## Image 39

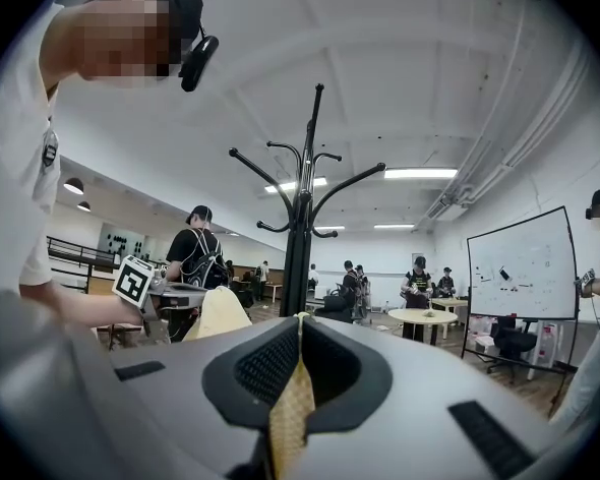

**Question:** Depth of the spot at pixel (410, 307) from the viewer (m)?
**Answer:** 2.19

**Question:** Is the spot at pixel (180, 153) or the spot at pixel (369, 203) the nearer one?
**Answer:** spot at pixel (180, 153)

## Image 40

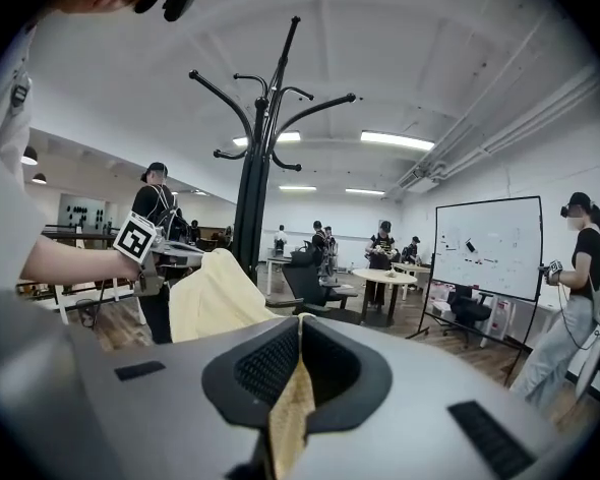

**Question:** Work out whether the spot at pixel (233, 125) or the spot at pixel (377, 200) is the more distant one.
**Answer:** spot at pixel (377, 200)

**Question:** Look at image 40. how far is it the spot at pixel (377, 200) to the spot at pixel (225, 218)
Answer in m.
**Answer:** 5.59

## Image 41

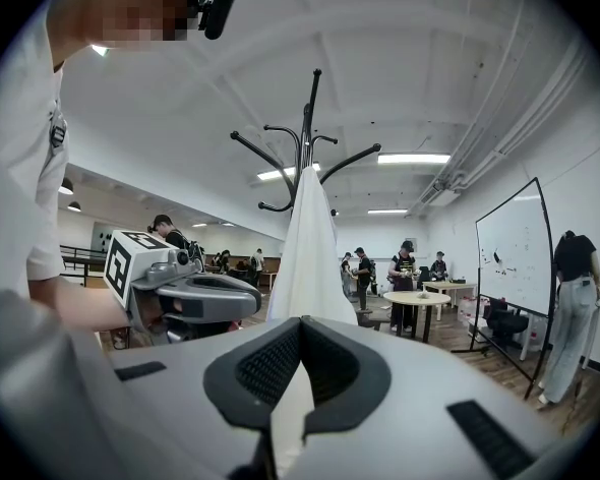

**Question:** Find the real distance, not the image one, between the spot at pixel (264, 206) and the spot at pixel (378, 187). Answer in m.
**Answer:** 4.66

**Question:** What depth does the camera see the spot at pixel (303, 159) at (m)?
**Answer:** 0.40

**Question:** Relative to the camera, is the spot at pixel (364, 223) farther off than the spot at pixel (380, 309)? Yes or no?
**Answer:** yes

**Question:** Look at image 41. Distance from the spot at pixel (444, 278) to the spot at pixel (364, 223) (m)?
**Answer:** 3.25

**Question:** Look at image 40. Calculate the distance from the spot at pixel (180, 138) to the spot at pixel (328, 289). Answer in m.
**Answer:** 3.97

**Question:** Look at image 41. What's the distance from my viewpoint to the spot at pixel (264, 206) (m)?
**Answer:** 0.44

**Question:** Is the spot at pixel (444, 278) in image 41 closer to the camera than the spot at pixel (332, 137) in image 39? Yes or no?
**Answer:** no

